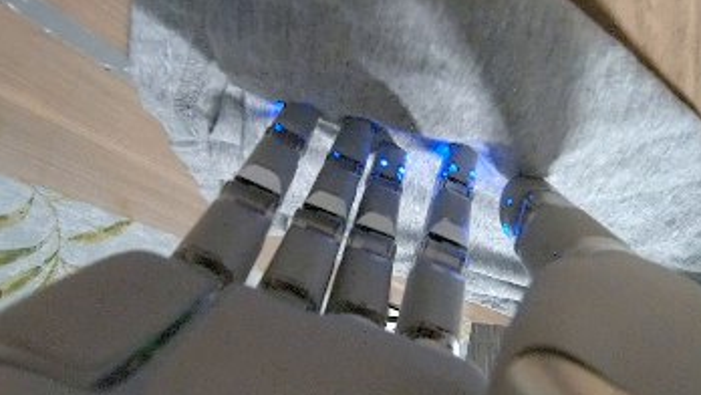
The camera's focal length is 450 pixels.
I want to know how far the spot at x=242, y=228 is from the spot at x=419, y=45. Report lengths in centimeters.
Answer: 6.2
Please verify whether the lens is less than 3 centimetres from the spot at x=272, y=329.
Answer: no
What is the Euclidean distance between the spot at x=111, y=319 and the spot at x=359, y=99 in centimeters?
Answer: 9.1
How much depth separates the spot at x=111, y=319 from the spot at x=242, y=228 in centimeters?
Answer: 4.1
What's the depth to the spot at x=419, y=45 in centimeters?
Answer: 11.7
